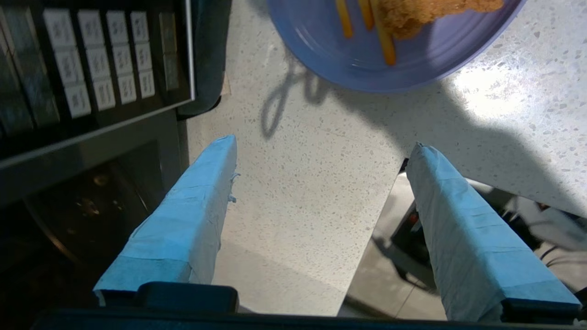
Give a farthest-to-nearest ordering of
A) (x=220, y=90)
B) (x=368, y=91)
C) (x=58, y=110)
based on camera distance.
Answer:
(x=220, y=90) > (x=368, y=91) > (x=58, y=110)

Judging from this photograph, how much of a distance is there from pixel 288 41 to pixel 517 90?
0.195 metres

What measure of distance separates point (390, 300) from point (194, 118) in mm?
344

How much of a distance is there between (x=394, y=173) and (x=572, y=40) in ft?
0.552

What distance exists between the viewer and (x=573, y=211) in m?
0.262

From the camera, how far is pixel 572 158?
0.802 feet

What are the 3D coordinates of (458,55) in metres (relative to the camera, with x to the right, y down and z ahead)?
(0.126, -0.084, 0.226)

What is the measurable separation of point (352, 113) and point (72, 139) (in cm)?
23.4

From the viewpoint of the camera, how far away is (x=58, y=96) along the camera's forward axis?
0.620ft

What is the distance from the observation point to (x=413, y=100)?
0.885ft

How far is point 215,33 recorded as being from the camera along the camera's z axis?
11.57 inches

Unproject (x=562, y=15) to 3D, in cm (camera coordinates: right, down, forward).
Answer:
(19.3, -10.8, 21.2)

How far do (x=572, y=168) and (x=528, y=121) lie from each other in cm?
5.6

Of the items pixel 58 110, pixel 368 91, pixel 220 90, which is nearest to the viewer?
pixel 58 110

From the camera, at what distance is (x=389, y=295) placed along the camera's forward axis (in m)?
0.381

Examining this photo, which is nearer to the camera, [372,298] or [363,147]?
[363,147]

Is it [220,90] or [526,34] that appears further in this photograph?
[220,90]

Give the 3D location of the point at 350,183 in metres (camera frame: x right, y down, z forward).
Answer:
(0.062, 0.020, 0.328)

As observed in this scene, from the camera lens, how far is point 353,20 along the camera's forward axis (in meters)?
0.257

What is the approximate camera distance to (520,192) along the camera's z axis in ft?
0.888

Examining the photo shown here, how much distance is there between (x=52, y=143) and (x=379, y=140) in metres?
0.267

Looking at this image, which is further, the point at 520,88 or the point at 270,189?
the point at 270,189

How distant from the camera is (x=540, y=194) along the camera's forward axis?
26.6cm
